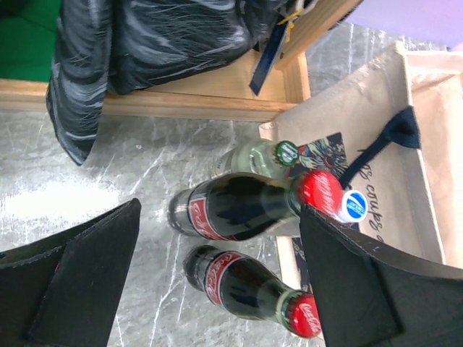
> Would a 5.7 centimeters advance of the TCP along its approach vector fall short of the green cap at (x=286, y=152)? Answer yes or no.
Yes
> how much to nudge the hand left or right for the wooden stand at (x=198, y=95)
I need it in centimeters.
Left 4.1 centimeters
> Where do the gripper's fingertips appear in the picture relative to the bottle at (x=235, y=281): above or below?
Above
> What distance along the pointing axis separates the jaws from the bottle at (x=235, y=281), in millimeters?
Approximately 6 millimeters
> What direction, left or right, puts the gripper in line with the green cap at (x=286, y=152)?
Right
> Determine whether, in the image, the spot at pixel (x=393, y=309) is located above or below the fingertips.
Below
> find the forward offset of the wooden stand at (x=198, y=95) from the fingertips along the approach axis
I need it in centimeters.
Approximately 24.9 centimeters
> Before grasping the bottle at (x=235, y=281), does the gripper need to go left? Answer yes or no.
No
